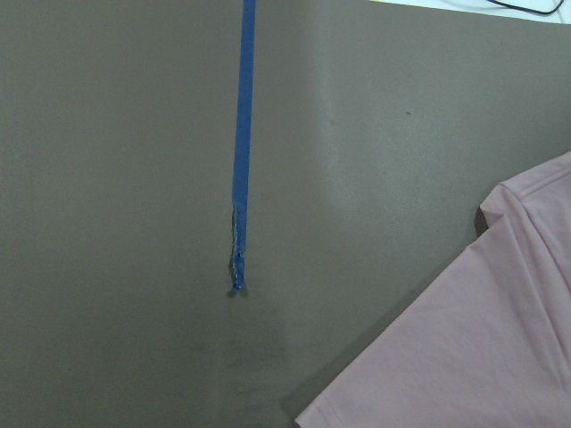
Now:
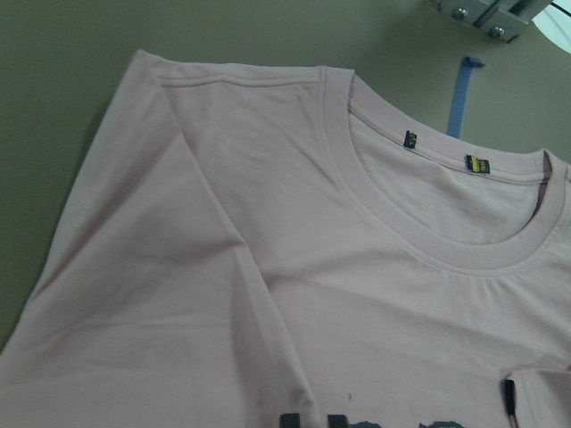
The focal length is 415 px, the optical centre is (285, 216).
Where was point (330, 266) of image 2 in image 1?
out of view
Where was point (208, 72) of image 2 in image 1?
[558, 164]
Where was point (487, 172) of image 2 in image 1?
out of view
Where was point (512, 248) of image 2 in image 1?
out of view
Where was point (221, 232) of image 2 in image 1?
out of view
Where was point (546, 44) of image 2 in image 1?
out of view
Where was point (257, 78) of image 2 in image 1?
out of view
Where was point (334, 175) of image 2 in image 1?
out of view
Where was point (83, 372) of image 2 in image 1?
out of view
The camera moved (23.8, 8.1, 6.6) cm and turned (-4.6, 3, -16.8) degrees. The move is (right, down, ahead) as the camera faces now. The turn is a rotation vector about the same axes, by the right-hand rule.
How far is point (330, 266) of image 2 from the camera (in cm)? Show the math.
Match in image 1: out of view, so can't triangulate
Depth ≈ 23.5 cm
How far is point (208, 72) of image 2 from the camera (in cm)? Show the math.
Match in image 1: (558, 164)
Lens distortion: small
Corrected for the turn = (558, 164) rotated by (4.6, -3, 16.8) degrees = (537, 209)
Disparity in x = 537 - 208 = 329 px
Pixels from centre = 537 - 285 = 252 px
Depth = (focal length × move right - pixels from centre × move ahead) / disparity = (415 × 23.8 - 252 × 6.6) / 329 = (9877 - 1663.2) / 329 = 8213.8 / 329 = 25.0 cm
